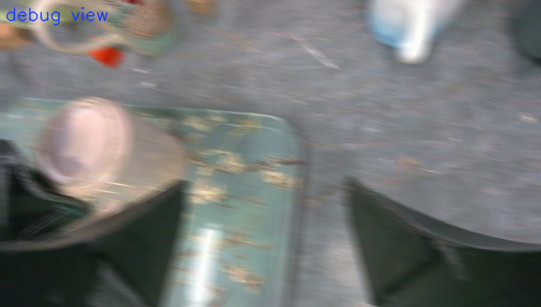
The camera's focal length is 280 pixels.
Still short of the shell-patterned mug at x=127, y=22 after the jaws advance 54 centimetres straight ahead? Nope.
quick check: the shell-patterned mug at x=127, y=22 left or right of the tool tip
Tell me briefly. I'd say left.
